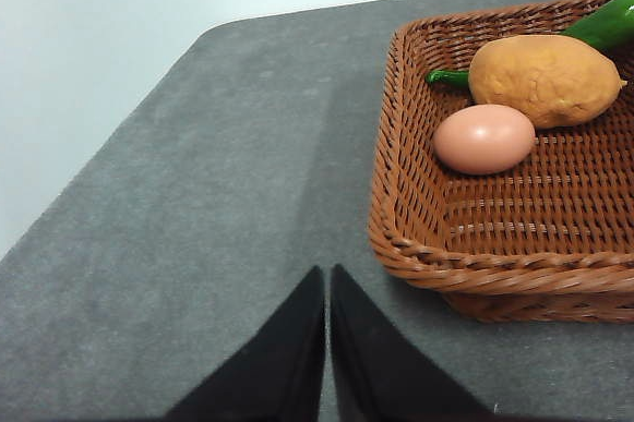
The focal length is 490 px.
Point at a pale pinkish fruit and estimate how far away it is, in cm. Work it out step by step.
Location: (483, 140)
Edges: (432, 146), (535, 132)
Apparent span = √((535 - 432)² + (146 - 132)²) = 104 px
Physical span ≈ 6.0 cm
Depth = focal length · physical span / apparent span = 490 · 6.0 / 104 = 28.3 cm
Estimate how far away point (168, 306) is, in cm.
28.3
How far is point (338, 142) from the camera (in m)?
0.399
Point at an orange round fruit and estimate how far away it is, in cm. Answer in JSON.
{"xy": [546, 80], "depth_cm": 30.7}
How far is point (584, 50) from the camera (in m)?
0.312
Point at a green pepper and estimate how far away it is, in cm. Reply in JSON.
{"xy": [617, 20], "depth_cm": 34.3}
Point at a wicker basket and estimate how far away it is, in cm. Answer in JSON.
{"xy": [407, 248], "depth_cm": 20.6}
